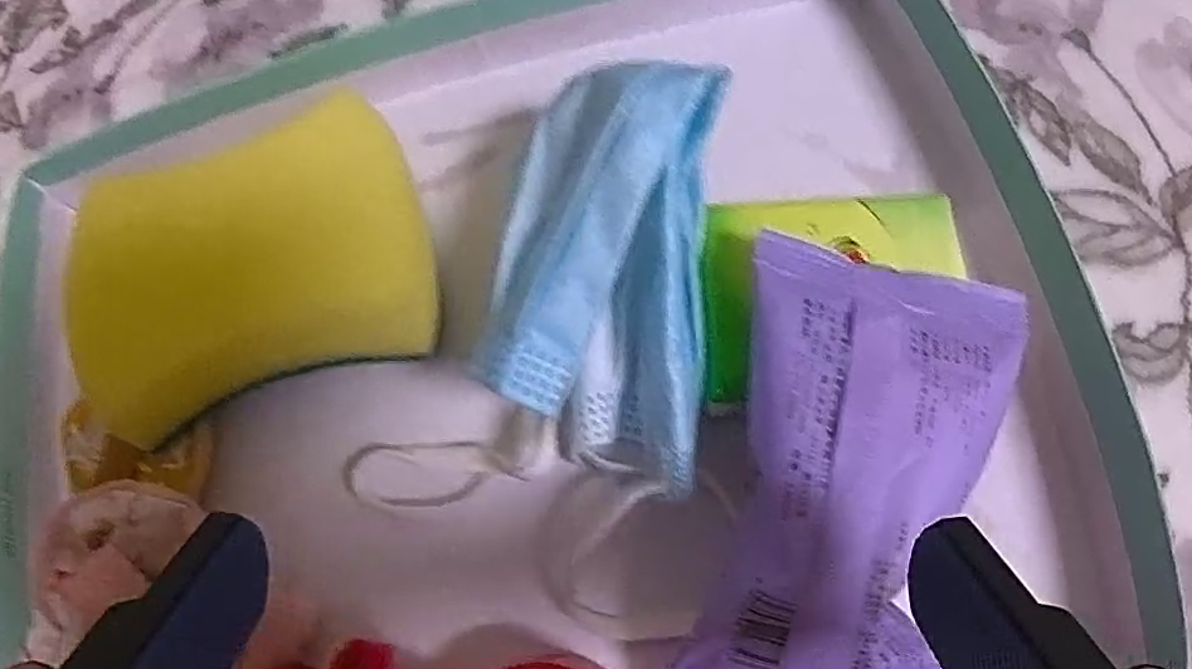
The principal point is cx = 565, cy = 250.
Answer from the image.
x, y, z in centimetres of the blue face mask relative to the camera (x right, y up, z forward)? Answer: [0.2, -0.8, 14.8]
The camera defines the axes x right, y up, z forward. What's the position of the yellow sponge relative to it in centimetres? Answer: [-7.1, 0.9, 17.2]
